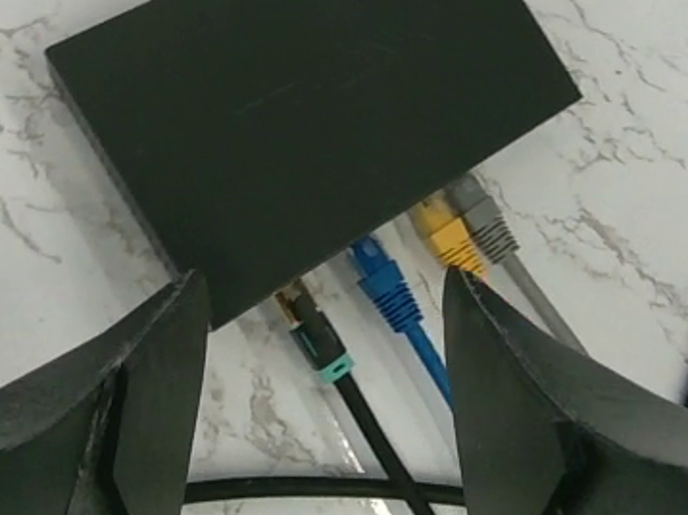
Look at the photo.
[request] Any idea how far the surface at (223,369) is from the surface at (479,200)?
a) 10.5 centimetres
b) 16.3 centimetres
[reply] a)
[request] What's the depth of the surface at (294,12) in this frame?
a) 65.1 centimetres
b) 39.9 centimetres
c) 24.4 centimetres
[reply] c)
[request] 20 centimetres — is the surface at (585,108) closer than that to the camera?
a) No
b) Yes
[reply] a)
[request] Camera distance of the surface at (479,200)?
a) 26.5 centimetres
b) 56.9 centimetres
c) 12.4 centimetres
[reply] a)
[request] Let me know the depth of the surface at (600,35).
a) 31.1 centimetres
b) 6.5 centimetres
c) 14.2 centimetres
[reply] a)
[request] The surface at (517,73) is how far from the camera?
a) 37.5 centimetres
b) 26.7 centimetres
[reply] b)
